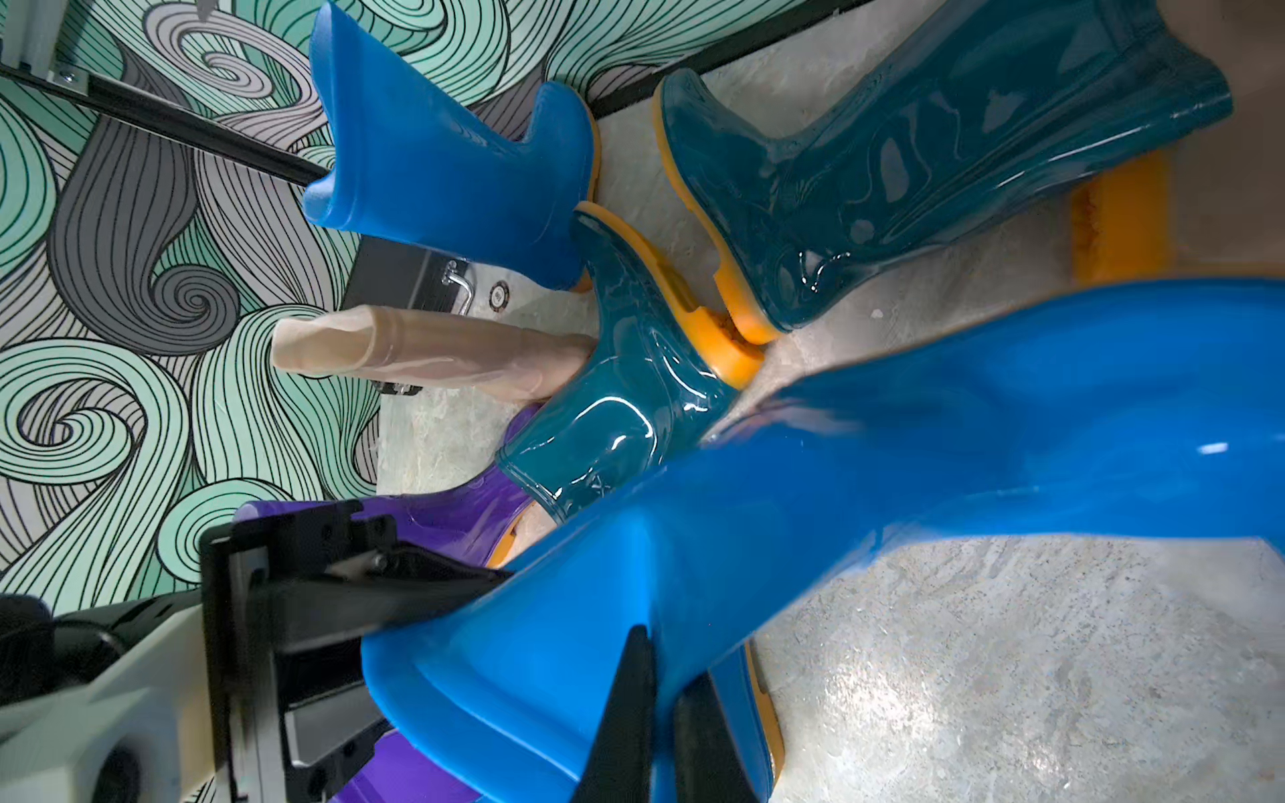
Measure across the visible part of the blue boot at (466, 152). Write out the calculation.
Actual span ≈ 27.0 cm
Opposite edges: (326, 114), (594, 187)
Span in pixels = √((594 - 326)² + (187 - 114)²) = 278 px
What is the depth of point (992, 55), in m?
0.267
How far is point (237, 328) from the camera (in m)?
0.683
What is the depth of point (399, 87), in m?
0.343
